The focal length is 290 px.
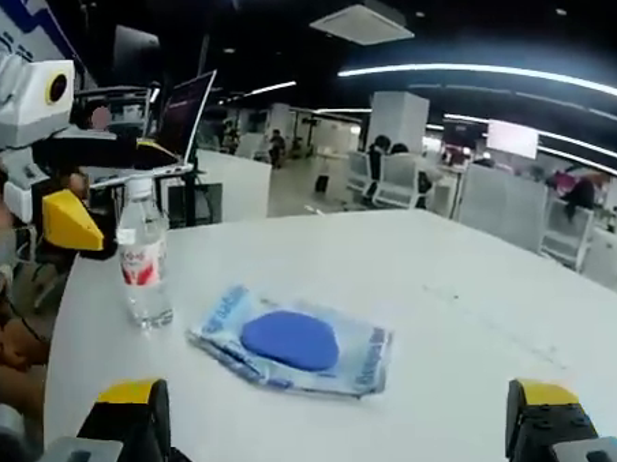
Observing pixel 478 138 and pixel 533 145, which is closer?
pixel 533 145

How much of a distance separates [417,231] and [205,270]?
0.617m

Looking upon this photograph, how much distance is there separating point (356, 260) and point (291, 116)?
5343 millimetres

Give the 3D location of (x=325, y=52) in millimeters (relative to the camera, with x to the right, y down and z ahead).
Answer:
(228, -3075, 4279)

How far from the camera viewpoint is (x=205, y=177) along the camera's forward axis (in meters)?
1.953

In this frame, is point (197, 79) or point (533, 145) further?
point (533, 145)

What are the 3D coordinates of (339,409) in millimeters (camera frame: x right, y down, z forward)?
(26, 162, 226)

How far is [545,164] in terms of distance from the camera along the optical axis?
364.2 cm

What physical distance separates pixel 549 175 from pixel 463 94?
220.0 cm

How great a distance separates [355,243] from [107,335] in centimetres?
53.5

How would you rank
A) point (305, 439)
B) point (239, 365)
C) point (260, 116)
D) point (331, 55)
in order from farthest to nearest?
point (260, 116), point (331, 55), point (239, 365), point (305, 439)

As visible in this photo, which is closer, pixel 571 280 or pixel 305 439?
pixel 305 439

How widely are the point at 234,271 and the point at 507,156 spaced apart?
3278 millimetres

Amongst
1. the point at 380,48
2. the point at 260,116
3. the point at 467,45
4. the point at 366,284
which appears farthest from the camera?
the point at 260,116

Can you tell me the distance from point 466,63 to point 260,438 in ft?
15.483

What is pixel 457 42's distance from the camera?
287.1 cm

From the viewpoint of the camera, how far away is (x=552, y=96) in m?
3.122

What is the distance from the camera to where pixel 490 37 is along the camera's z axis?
2.395 m

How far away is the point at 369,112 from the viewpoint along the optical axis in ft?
17.600

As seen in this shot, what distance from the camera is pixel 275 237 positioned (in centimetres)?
64.8

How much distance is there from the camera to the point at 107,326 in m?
0.289

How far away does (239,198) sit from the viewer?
83.71 inches

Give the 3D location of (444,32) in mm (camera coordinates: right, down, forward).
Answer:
(1619, -2577, 2720)
